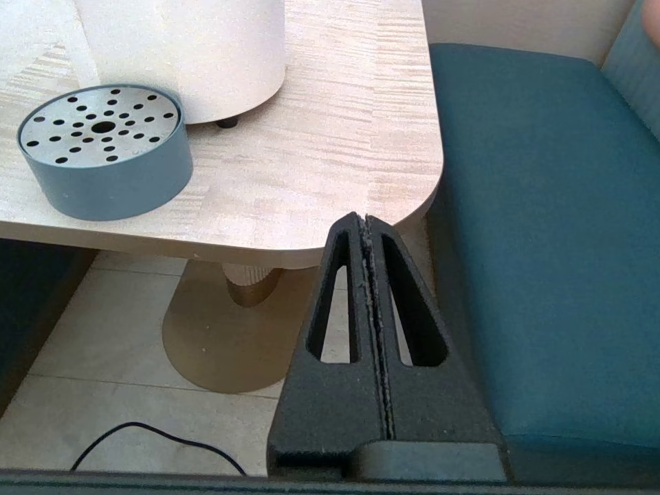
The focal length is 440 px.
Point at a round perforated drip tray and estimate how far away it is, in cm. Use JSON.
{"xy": [103, 138], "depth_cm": 32.5}
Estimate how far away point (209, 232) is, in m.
0.332
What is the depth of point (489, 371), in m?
0.617
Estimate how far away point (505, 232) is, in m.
0.776
